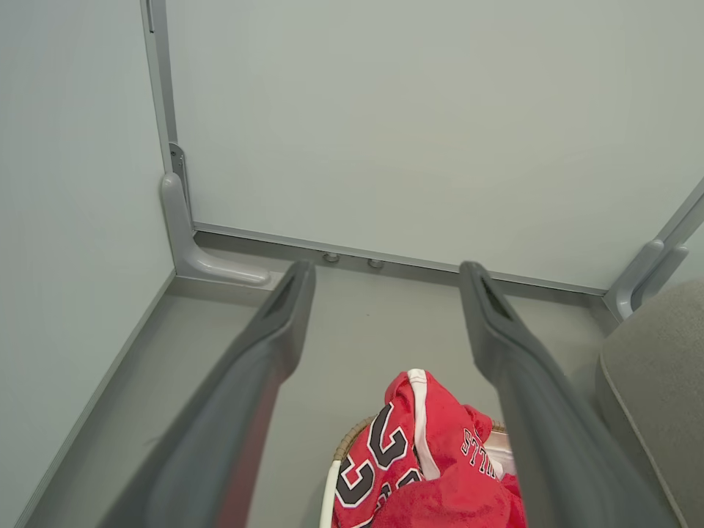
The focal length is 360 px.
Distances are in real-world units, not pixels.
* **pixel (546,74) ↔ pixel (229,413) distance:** 0.638 meters.
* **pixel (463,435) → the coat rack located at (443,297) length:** Not in the image.
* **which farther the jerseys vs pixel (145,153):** Pixel (145,153).
